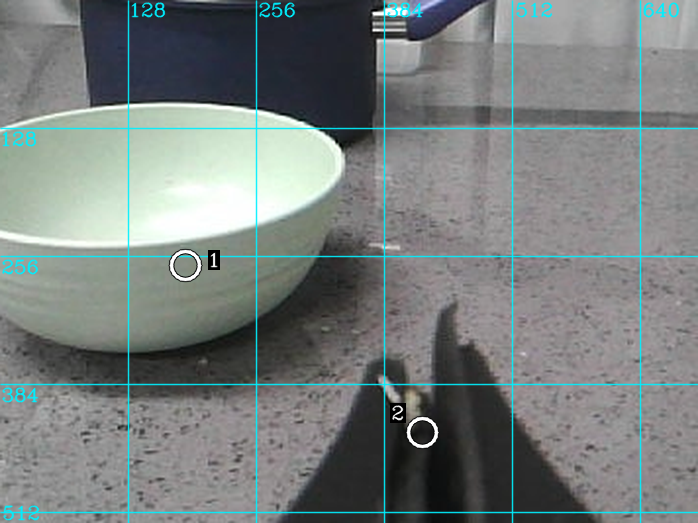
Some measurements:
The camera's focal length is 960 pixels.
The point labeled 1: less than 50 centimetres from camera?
yes
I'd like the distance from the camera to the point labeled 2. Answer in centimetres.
The point labeled 2 sits about 9.6 centimetres away.
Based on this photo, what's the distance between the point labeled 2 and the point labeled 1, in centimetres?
I get 19.4 centimetres.
